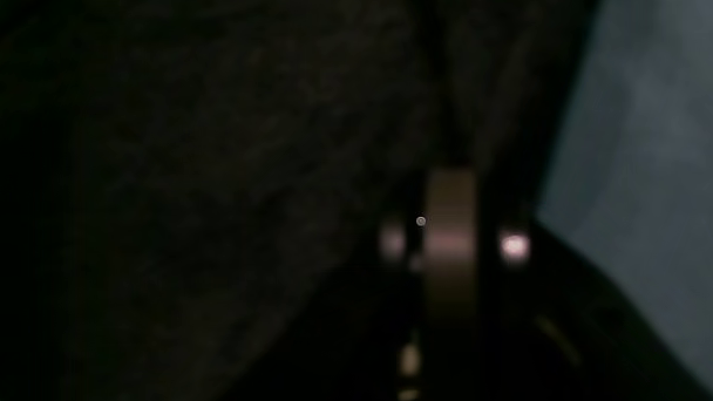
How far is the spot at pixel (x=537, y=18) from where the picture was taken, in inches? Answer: 4.4 inches.
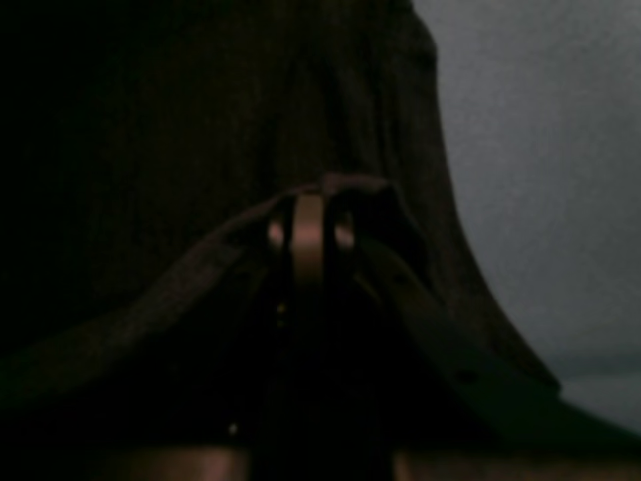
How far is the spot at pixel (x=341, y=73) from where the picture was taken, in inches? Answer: 6.9 inches.
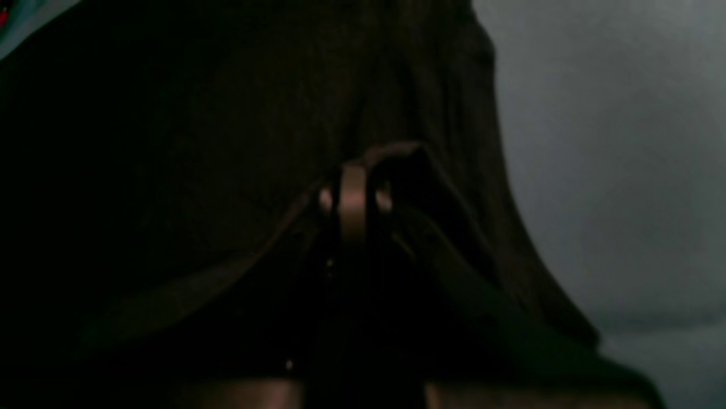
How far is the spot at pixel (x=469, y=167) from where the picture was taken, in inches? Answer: 5.7 inches.
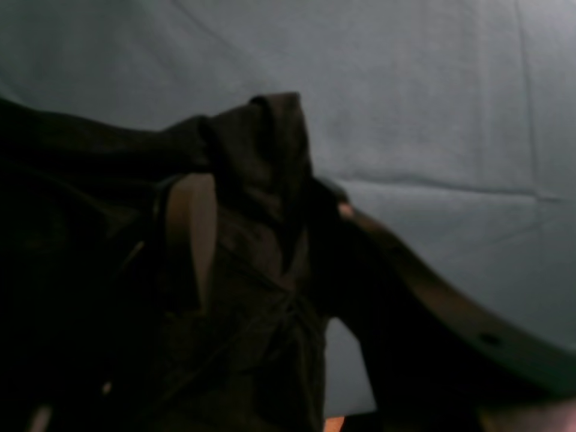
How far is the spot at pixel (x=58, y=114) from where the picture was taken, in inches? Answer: 7.4 inches.
